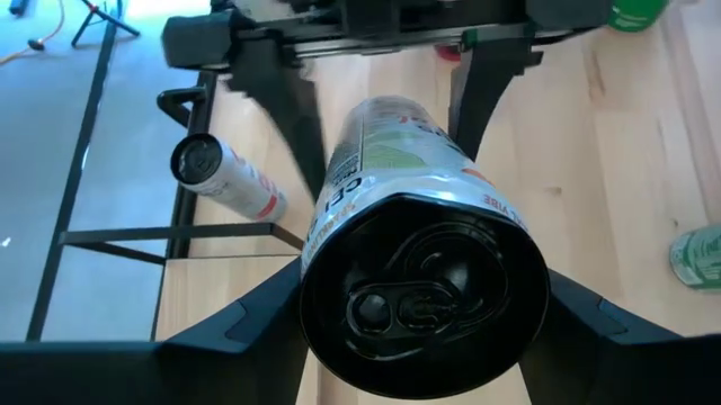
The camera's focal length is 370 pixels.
Estimate the can near 208,169's real width, not how big it looks in the image. I need it in metres. Use a full sentence.
From the image, the width of the can near 208,169 is estimated at 0.05 metres.
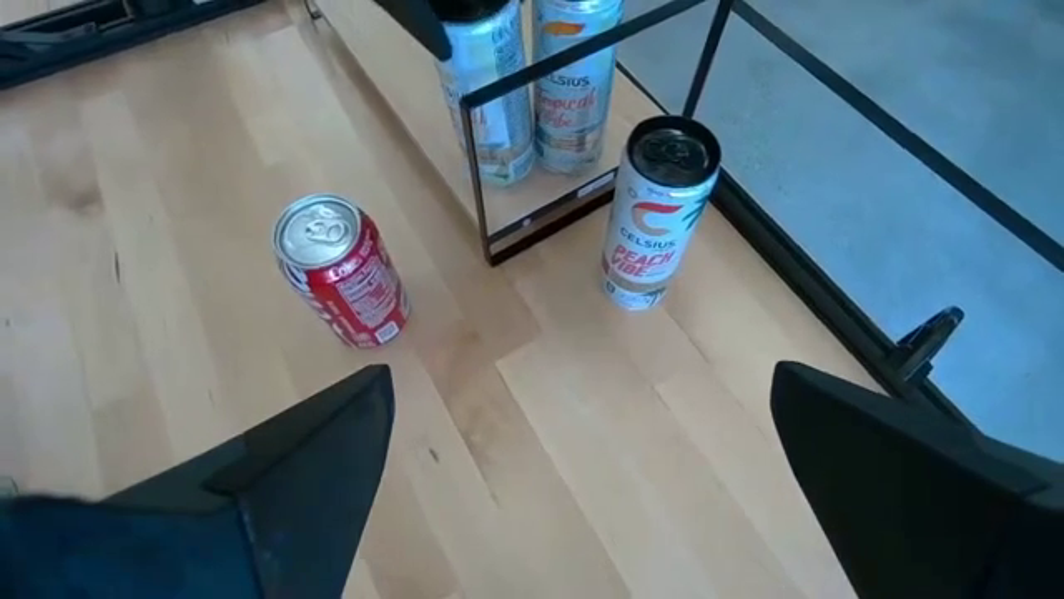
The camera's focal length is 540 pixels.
Estimate the canned beverage near 334,260's real width, not how big it looks in the image. I need it in metres. Use a full sentence.
From the image, the width of the canned beverage near 334,260 is estimated at 0.06 metres.
